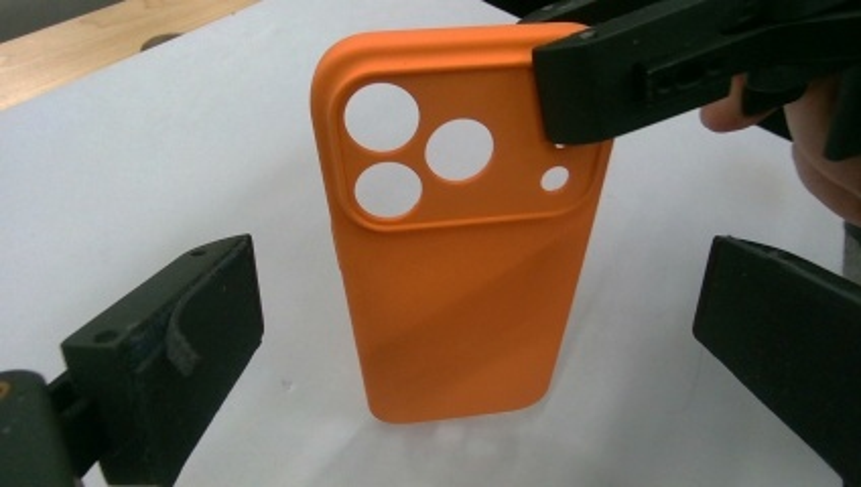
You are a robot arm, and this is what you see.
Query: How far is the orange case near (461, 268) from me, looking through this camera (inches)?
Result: 5.0 inches.
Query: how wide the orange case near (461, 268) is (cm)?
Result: 7.2 centimetres.
